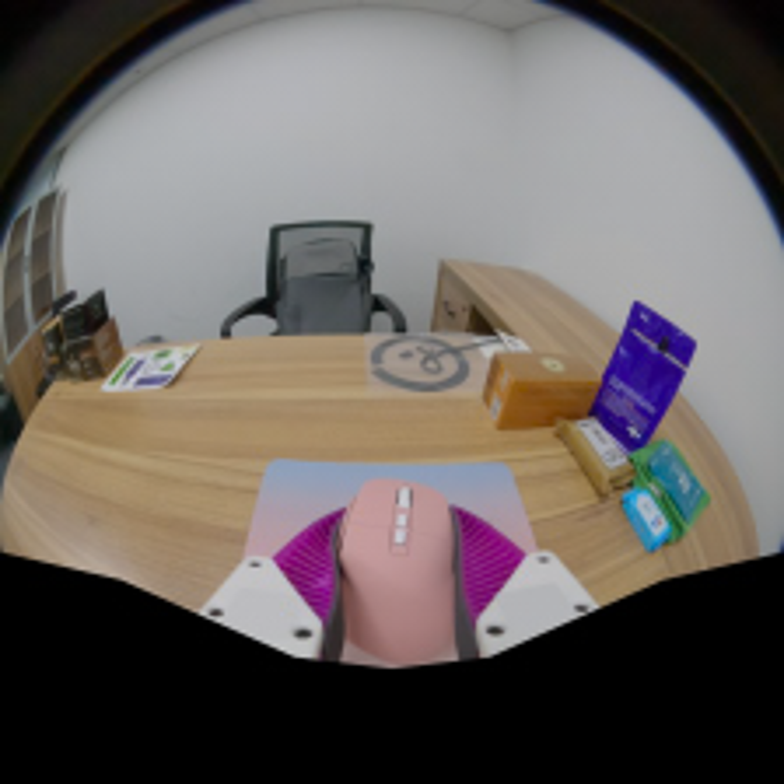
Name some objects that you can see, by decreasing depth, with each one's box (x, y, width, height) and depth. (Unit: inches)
1. wooden cabinet: [430, 262, 64, 74]; 41.7 in
2. black office chair: [220, 220, 186, 120]; 41.1 in
3. white green booklet: [102, 343, 98, 49]; 17.5 in
4. brown cardboard box: [483, 354, 119, 76]; 13.7 in
5. brown snack package: [556, 416, 78, 81]; 12.6 in
6. purple pouch: [592, 301, 104, 151]; 12.3 in
7. blue pink mouse pad: [245, 458, 291, 98]; 10.9 in

